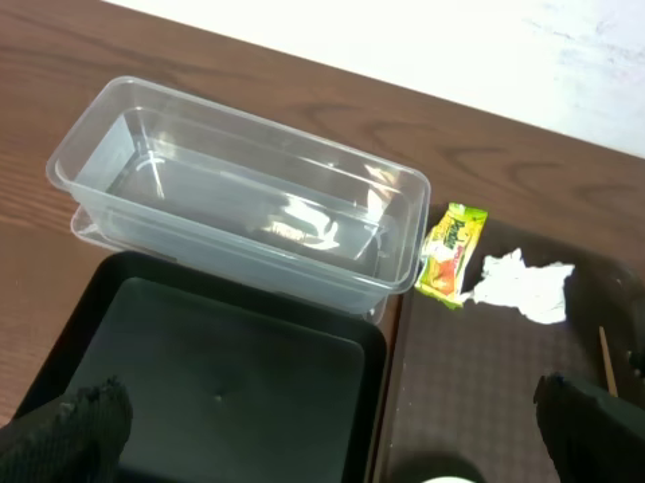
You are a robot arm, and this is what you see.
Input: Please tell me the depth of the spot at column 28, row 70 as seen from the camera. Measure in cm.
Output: 52.7 cm
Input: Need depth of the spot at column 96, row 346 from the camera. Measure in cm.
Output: 38.9 cm
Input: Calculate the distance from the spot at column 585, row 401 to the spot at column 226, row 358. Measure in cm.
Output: 36.1 cm
